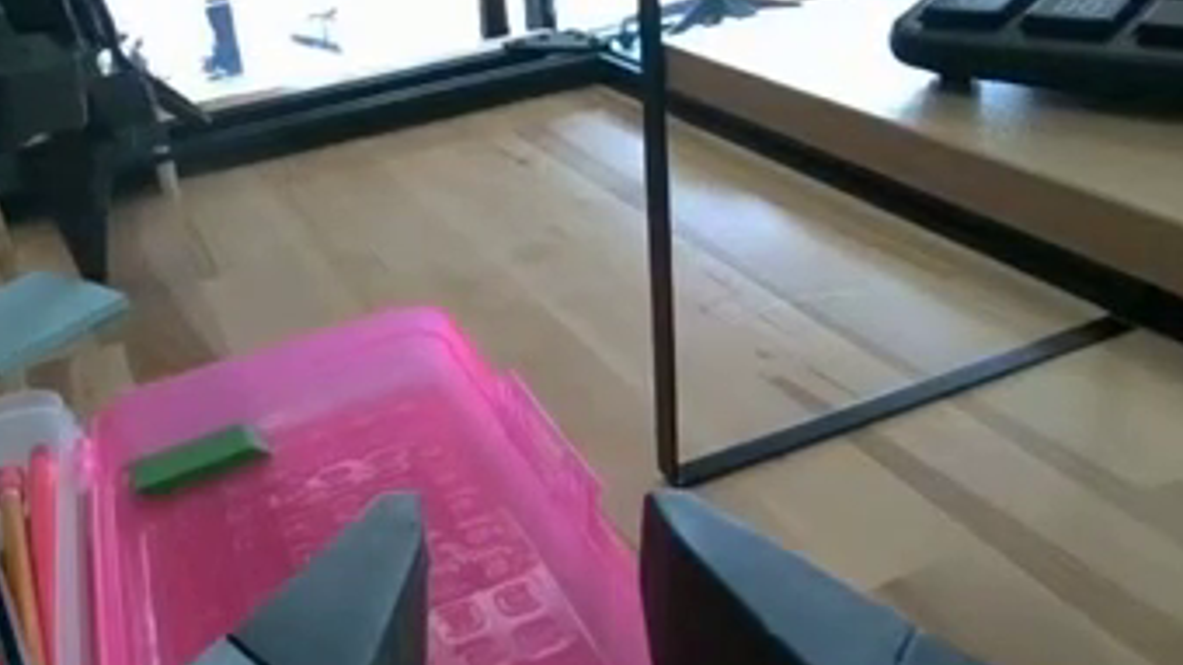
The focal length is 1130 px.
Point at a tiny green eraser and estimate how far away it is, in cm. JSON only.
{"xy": [231, 447], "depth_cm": 40.7}
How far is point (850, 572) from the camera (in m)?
0.330
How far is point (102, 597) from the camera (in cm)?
31.3
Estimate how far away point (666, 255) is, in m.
0.337
